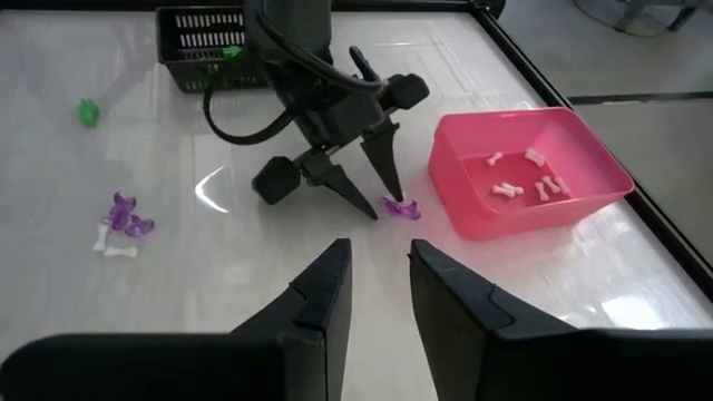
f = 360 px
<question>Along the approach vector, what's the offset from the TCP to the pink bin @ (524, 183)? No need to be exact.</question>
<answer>12 in</answer>
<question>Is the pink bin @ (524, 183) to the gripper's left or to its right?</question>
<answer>right</answer>
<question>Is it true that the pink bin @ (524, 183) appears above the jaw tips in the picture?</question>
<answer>yes</answer>
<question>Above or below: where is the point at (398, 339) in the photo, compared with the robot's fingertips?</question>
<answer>below</answer>
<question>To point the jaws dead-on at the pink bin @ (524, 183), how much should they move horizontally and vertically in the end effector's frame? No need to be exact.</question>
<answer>8 in to the right, then 3 in down</answer>
